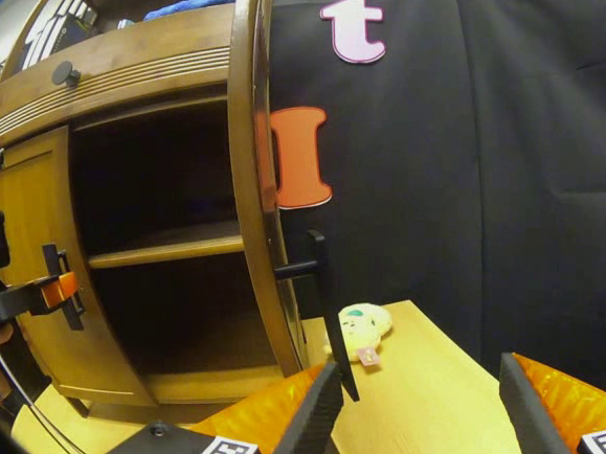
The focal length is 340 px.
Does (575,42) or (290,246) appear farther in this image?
(290,246)

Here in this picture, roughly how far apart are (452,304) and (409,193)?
49.6 cm

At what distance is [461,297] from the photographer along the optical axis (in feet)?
3.570

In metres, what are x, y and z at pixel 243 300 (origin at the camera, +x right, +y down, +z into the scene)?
(-0.185, 0.240, 0.957)

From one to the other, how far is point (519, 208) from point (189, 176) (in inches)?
38.11

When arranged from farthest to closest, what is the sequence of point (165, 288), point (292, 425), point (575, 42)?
point (165, 288)
point (575, 42)
point (292, 425)

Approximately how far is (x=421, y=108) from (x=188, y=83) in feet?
2.787

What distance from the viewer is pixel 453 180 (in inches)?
40.86

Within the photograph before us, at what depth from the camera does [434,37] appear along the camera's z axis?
0.962 meters

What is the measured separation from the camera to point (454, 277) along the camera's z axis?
1.083 meters

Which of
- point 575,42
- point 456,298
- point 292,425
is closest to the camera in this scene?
point 292,425

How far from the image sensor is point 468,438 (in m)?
0.401

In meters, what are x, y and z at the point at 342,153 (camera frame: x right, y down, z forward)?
(0.121, -0.269, 1.051)

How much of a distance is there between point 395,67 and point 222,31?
2.572 ft

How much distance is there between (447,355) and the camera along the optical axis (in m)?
0.695

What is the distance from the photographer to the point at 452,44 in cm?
96.1

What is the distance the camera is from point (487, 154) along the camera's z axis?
98.1cm

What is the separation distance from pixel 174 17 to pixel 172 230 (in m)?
0.498

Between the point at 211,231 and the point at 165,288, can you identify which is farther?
the point at 165,288

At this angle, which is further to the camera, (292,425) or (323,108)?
(323,108)

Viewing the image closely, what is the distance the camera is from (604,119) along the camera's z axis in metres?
0.512

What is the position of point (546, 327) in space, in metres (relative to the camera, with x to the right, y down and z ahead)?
(0.694, 0.358, 0.752)

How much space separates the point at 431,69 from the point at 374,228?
670mm
